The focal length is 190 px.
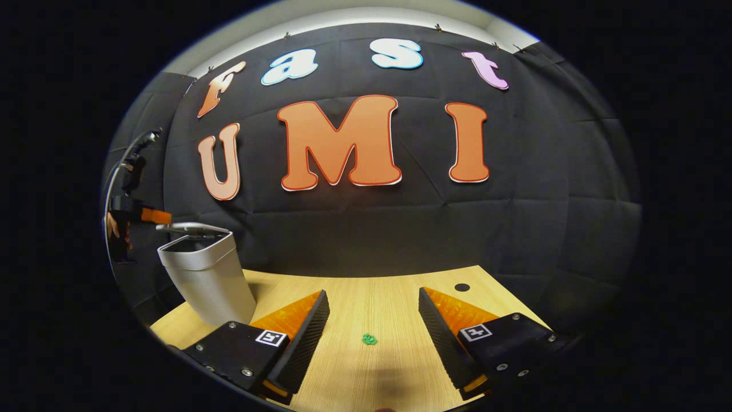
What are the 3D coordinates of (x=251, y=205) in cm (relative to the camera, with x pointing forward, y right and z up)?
(58.7, -42.7, 2.3)

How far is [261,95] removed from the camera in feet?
1.584

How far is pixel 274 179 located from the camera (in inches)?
22.80

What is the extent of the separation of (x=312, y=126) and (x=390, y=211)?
1.381ft

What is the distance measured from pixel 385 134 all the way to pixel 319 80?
1.133ft

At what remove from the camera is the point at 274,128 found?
527mm

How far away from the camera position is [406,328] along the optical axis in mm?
419

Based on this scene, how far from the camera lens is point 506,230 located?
673 millimetres

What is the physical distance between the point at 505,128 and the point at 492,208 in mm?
409

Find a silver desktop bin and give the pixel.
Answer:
[209,277]

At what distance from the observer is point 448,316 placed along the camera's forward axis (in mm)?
89

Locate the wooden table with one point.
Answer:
(372, 308)

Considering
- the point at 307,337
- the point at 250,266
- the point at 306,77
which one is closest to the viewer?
the point at 307,337

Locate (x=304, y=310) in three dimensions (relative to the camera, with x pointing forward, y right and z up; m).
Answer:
(0.105, -0.043, -0.079)

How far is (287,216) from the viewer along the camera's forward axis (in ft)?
2.027

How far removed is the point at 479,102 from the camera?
51.5cm

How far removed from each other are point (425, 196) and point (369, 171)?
0.217 meters

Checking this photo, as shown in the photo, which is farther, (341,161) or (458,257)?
(458,257)

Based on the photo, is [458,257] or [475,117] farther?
[458,257]
